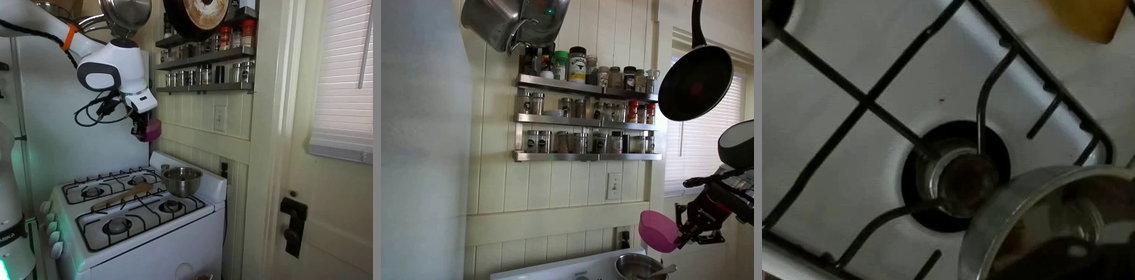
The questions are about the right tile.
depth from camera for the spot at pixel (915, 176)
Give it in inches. Around 18 in.
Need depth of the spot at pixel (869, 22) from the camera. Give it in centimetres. Depth: 42 cm.
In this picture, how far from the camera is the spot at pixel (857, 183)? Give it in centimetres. 44 cm from the camera.
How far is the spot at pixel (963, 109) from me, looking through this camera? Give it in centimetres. Close to 47 cm.
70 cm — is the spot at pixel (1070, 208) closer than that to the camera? yes
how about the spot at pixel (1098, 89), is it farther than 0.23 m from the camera yes
